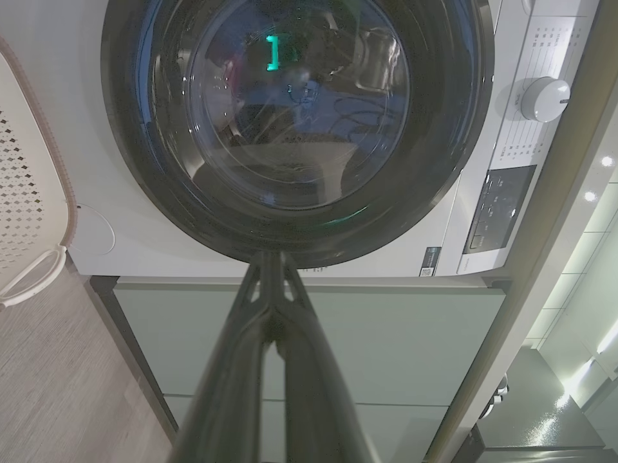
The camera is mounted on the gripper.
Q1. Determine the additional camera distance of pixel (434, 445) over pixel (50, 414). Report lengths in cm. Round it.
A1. Something like 44 centimeters.

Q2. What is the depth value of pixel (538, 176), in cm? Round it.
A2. 51 centimeters.

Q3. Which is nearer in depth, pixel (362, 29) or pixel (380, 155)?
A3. I'd say pixel (362, 29).

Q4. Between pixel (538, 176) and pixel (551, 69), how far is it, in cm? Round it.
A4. I'd say 16 centimeters.

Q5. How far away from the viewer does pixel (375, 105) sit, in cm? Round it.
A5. 43 centimeters or so.

